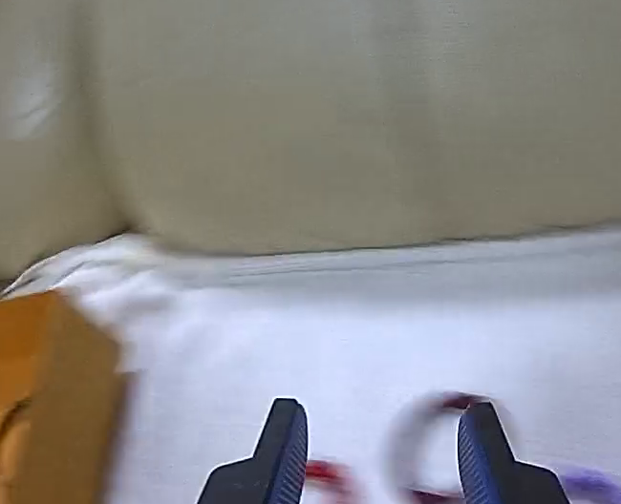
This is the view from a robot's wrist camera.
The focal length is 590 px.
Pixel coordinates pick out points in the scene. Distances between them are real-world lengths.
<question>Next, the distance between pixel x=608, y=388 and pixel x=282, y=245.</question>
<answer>It comes to 19.8 cm.</answer>
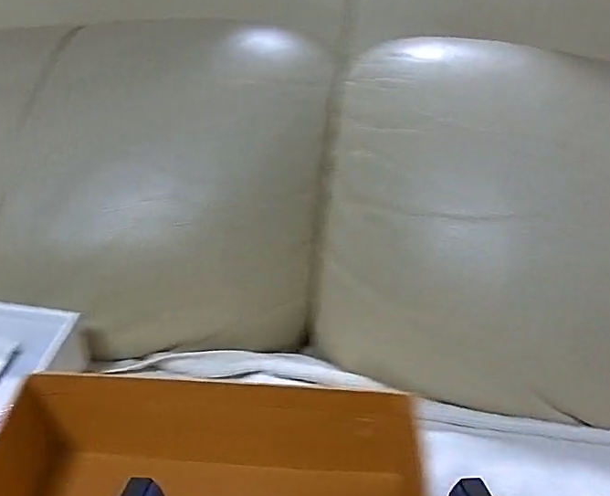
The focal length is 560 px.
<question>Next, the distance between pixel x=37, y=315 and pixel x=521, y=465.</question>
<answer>It comes to 32.4 cm.</answer>
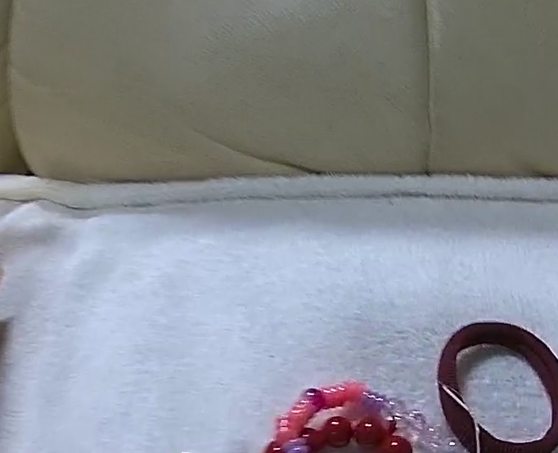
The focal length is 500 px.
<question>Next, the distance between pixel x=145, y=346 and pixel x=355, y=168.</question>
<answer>It comes to 12.5 cm.</answer>
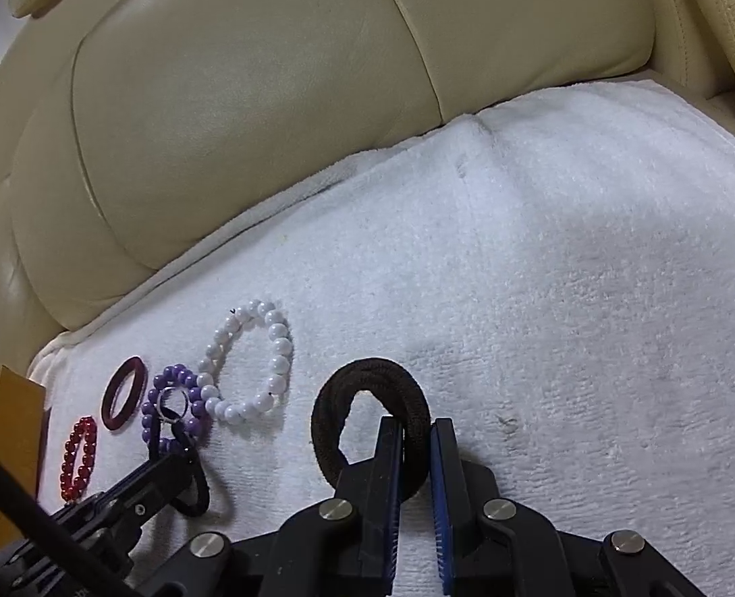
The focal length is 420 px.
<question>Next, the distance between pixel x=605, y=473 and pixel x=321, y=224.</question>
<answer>It comes to 20.0 cm.</answer>
